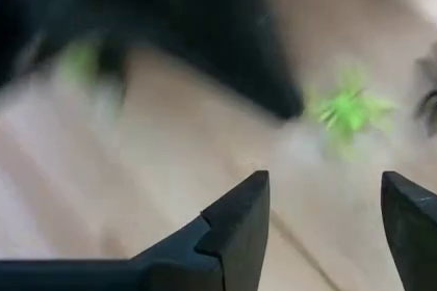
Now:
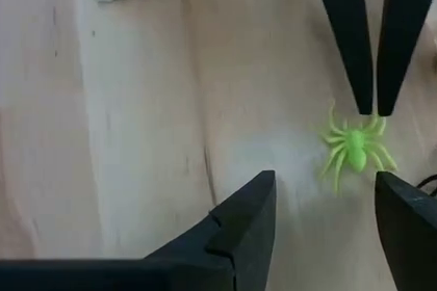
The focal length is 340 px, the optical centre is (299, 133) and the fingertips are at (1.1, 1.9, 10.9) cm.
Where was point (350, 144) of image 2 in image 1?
[340, 111]
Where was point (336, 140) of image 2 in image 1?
[328, 114]
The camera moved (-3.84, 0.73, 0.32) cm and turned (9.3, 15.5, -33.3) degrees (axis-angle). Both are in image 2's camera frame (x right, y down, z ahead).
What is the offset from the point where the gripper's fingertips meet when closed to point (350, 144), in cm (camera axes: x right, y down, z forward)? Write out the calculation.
In image 1: (340, 111)
Lens distortion: small
With the camera's turn undone = (340, 111) rotated by (-9.3, -15.5, 33.3) degrees = (242, 164)
Shift in x = 242 - 350 = -108 px
Pixels from centre = 242 - 299 = -57 px
Depth = (focal length · move right - pixels from centre · move ahead) / shift = (340 · (-3.84) - (-57) · 0.32) / (-108) = (-1305.6 - (-18.24)) / (-108) = -1287.36 / (-108) = 11.9 cm
Right of the camera = (x - centre x) · depth / focal length = (350 - 299) · 11.9 / 340 = 1.8 cm
Down from the camera = (y - centre y) · depth / focal length = (144 - 133) · 11.9 / 340 = 0.4 cm
From the fingertips = (right, down, depth) - fingertips = (1.8, 0.4, 11.9) - (1.1, 1.9, 10.9) = (0.7, -1.5, 1.0) cm
Would closing now pinch that exact spot? maybe
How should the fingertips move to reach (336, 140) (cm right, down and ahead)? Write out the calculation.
In image 1: (328, 114)
Lens distortion: small
With the camera's turn undone = (328, 114) rotated by (-9.3, -15.5, 33.3) degrees = (230, 160)
Shift in x = 230 - 336 = -106 px
Pixels from centre = 230 - 299 = -69 px
Depth = (focal length · move right - pixels from centre · move ahead) / shift = (340 · (-3.84) - (-69) · 0.32) / (-106) = (-1305.6 - (-22.08)) / (-106) = -1283.52 / (-106) = 12.1 cm
Right of the camera = (x - centre x) · depth / focal length = (336 - 299) · 12.1 / 340 = 1.3 cm
Down from the camera = (y - centre y) · depth / focal length = (140 - 133) · 12.1 / 340 = 0.2 cm
From the fingertips = (right, down, depth) - fingertips = (1.3, 0.2, 12.1) - (1.1, 1.9, 10.9) = (0.2, -1.7, 1.2) cm
Would closing now pinch that exact spot? no
